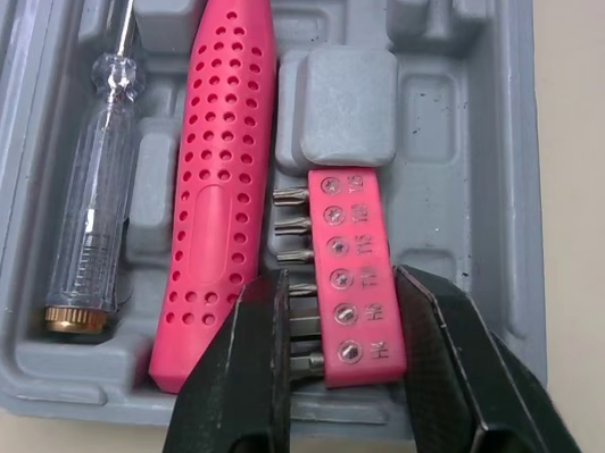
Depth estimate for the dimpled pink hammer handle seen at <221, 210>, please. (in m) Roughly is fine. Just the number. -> 0.10
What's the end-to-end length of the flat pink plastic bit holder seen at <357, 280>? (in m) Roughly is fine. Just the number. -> 0.05
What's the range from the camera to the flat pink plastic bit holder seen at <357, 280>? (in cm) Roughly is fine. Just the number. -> 10
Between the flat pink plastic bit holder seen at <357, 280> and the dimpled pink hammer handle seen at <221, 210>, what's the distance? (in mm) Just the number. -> 34
